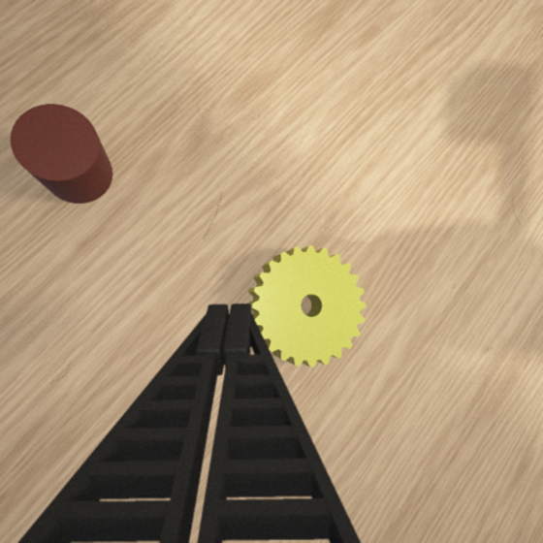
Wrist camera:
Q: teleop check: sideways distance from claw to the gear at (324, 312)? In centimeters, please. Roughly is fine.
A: right by 4 centimeters
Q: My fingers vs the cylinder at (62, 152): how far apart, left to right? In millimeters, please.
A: left by 60 millimeters
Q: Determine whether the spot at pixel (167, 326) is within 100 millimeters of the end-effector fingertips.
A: yep
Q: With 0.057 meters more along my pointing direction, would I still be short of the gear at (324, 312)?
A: nope
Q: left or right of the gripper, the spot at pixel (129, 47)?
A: left
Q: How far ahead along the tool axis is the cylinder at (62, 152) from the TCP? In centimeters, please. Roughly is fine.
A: 4 centimeters
